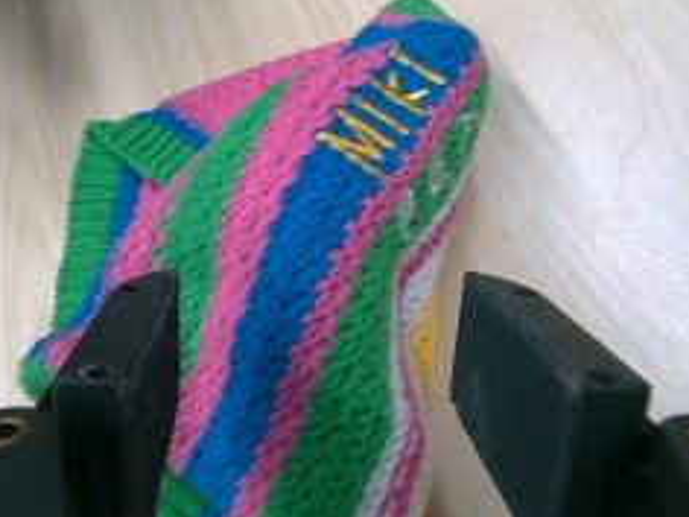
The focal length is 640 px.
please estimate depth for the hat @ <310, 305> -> 13.2 cm or so.
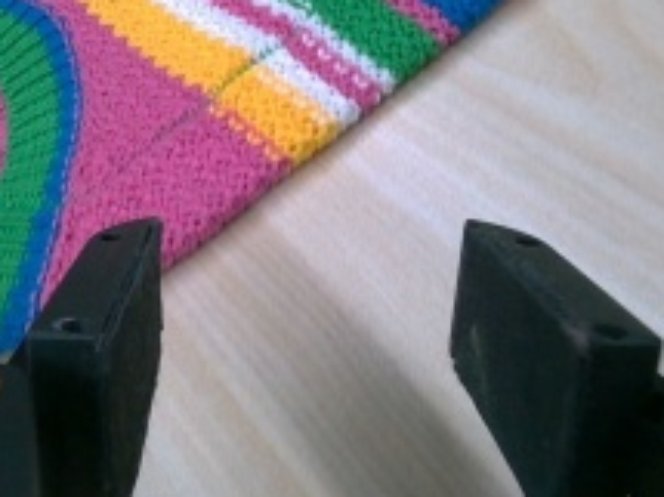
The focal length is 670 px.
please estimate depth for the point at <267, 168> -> 15.2 cm or so.
